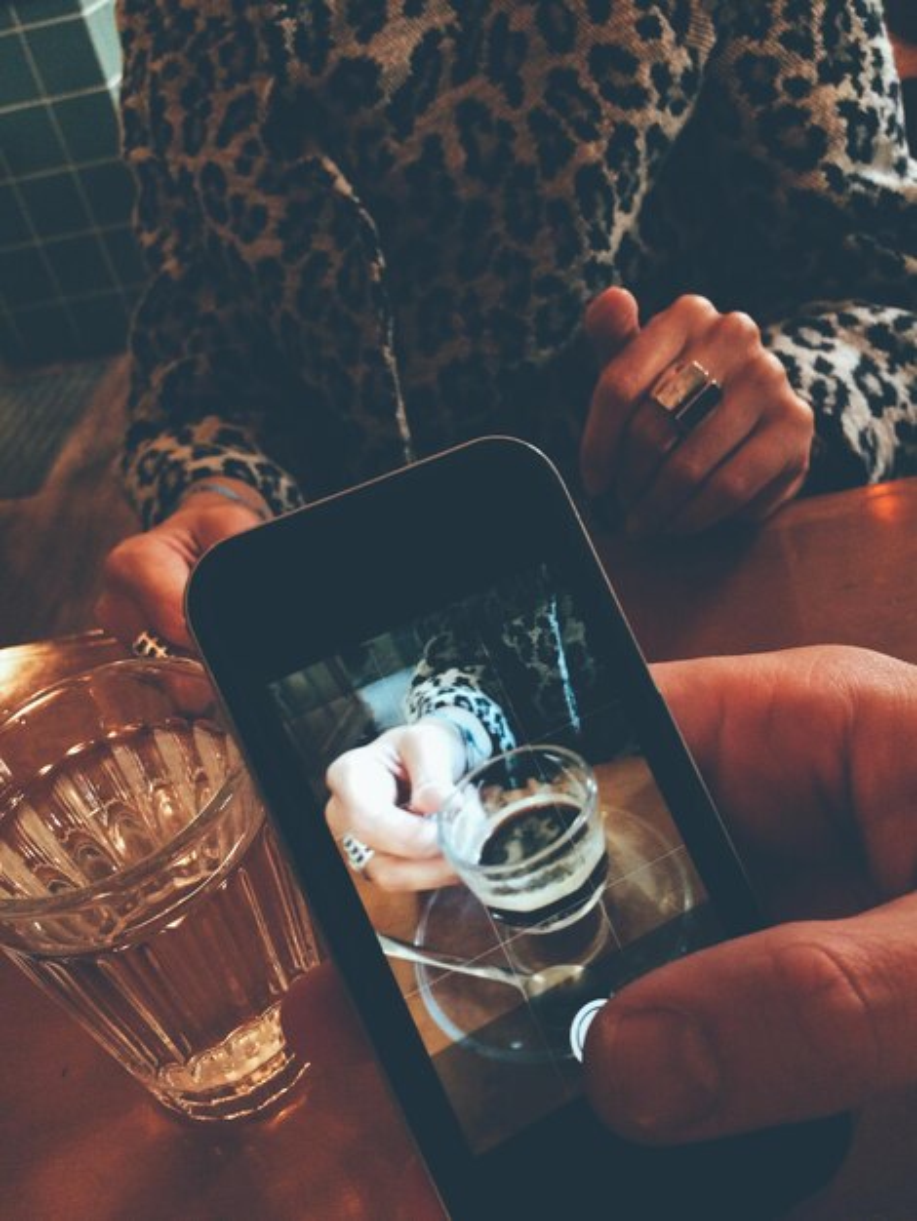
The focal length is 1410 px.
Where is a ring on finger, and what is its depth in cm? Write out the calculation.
Pixel: (685, 394)
Edges: (679, 437), (691, 361)
Size in the image = √((691 − 679)² + (437 − 361)²) = 77 px
Physical size ≈ 2.6 cm
Depth = focal length × physical size ÷ size in the image = 1410 × 2.6 ÷ 77 = 47.6 cm
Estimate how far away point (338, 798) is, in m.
0.32
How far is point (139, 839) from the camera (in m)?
0.37
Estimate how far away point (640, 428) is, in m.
0.48
